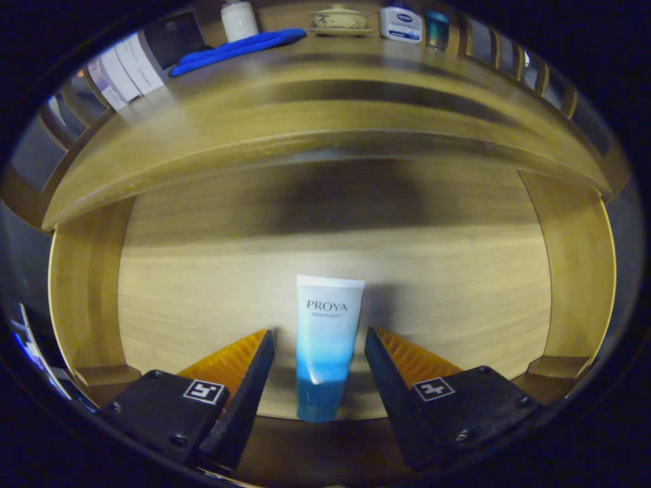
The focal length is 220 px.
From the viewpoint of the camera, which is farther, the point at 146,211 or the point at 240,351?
the point at 146,211

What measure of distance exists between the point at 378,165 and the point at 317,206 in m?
0.07

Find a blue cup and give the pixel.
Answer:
[437, 28]

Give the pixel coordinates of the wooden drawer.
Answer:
[84, 291]

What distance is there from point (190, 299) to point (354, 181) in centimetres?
18.4

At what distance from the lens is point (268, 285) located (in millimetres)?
157

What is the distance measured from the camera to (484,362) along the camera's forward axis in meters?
0.12

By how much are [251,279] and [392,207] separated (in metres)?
0.13

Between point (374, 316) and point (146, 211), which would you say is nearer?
point (374, 316)

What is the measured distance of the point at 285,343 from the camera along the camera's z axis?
143 millimetres

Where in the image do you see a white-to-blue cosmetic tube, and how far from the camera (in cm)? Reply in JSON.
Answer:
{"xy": [327, 345], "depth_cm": 10.1}

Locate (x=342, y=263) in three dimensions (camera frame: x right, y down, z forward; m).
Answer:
(0.013, 0.017, 0.158)

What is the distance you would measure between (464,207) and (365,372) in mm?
179

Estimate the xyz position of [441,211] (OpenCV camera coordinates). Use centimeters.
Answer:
(10.0, -3.3, 16.6)

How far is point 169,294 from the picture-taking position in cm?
15.8

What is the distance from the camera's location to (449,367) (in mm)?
80

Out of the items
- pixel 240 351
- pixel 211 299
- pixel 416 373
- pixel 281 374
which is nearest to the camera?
pixel 416 373

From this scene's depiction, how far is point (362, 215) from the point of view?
6.66 inches

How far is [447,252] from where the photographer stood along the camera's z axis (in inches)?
6.08

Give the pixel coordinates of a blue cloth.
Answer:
(237, 49)

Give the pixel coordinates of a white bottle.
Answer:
(239,19)

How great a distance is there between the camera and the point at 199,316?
5.94 inches

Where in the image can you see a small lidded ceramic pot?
(338,19)
